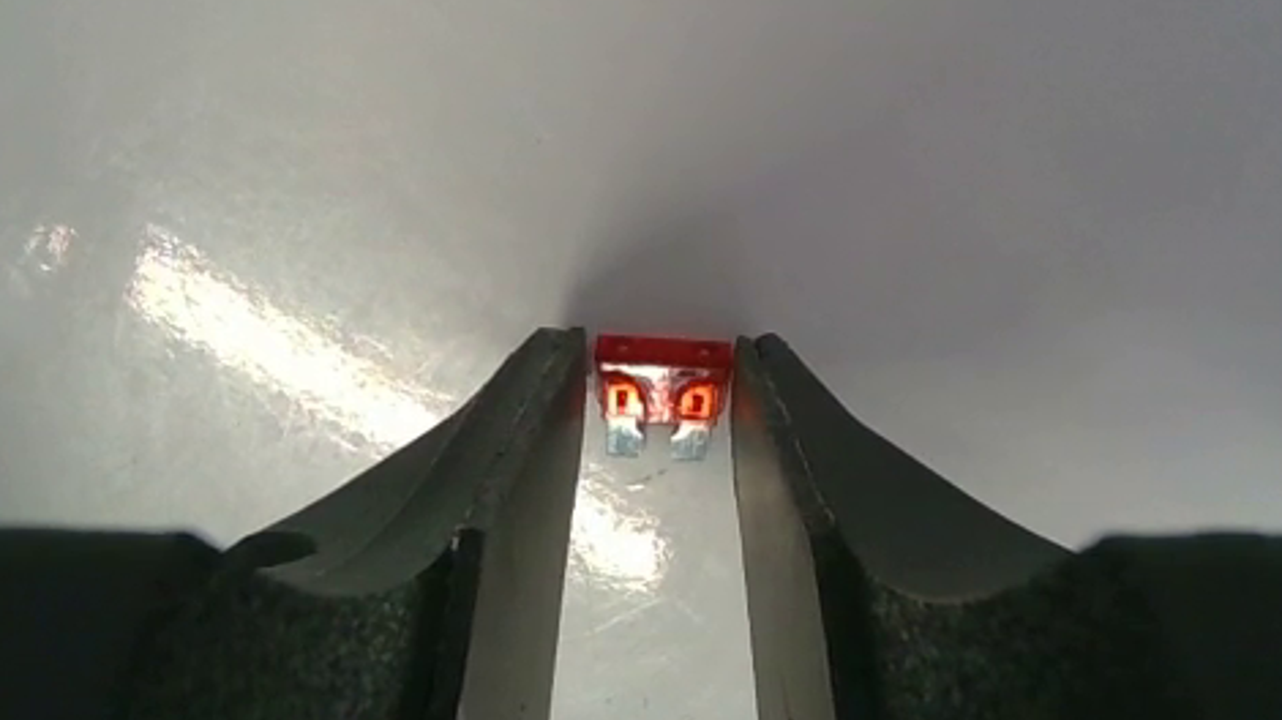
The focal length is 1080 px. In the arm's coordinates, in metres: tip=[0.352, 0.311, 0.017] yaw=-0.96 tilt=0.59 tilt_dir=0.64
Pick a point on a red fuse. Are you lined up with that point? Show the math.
Red fuse: at (653, 380)
Where the gripper would land: (635, 354)
Gap right in the picture ≈ 0.003 m
Gap up in the picture ≈ -0.003 m
Picture right, in the arm's axes = (cos(yaw), sin(yaw)) = (cos(-0.96), sin(-0.96)) = (0.574, -0.819)
Picture up, in the arm's axes = (-sin(yaw), cos(yaw)) = (0.819, 0.574)
Move = gap right × picture right + gap up × picture up = 0.003 × (0.574, -0.819) + (-0.003) × (0.819, 0.574) = (-0.001, -0.004) m
Target = tip + move = (0.352, 0.311) + (-0.001, -0.004) = (0.351, 0.307) m
Distance to move = √((-0.001)² + (-0.004)²) = 0.004 m
Lined up (within 0.02 m)? 0.004 < 0.02, so yes
